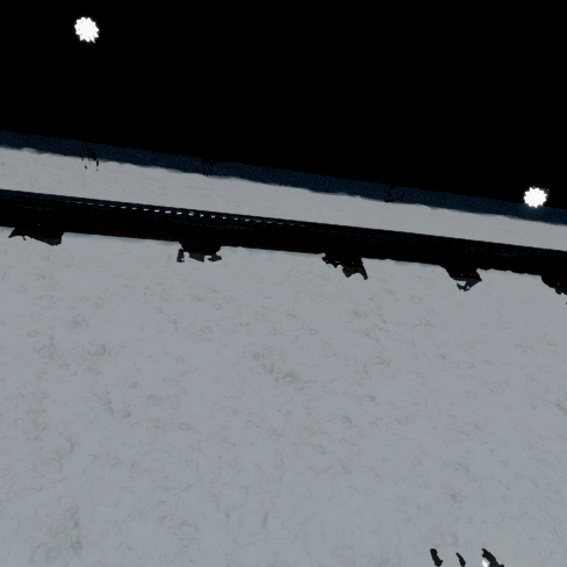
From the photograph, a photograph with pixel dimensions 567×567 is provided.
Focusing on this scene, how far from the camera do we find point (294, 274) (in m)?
2.36

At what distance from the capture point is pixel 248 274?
2225mm

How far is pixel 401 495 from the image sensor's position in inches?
56.3

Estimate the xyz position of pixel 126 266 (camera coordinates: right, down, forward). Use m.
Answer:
(-0.90, -0.10, 2.08)

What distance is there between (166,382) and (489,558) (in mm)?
1277

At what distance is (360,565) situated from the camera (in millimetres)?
1234

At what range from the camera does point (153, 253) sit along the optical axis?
2188 millimetres

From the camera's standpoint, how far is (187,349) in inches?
67.8

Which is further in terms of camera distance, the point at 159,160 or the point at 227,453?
the point at 159,160

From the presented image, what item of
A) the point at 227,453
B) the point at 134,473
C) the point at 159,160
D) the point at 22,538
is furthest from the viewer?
the point at 159,160

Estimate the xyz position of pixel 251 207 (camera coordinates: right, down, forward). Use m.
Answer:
(-0.26, -0.62, 2.91)

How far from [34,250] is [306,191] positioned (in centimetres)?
239

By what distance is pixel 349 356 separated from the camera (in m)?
1.92

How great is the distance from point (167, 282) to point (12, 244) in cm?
88

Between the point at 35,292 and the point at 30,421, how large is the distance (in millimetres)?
718

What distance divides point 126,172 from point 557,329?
3.37 m

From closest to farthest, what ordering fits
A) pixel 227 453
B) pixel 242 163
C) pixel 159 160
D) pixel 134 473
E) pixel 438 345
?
pixel 134 473 → pixel 227 453 → pixel 438 345 → pixel 159 160 → pixel 242 163

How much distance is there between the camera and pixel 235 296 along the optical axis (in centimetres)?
207

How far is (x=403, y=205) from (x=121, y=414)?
335cm

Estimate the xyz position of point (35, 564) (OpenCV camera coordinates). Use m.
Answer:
(-0.67, 0.75, 1.05)

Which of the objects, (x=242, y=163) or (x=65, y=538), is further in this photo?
(x=242, y=163)

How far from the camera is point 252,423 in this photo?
1498mm

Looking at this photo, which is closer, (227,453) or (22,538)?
(22,538)
